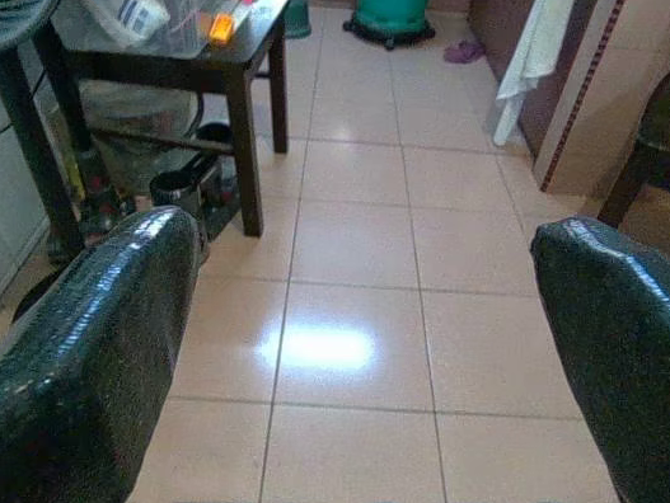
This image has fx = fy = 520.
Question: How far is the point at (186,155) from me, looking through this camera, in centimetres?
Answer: 113.0 cm.

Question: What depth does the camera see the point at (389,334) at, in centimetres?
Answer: 99.4 cm.

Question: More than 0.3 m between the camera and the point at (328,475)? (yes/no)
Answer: Yes.

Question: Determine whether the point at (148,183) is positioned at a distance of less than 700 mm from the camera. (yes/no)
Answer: No.

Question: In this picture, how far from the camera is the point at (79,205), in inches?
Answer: 46.7 in.

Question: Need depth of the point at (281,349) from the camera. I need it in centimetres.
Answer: 96.6 cm.

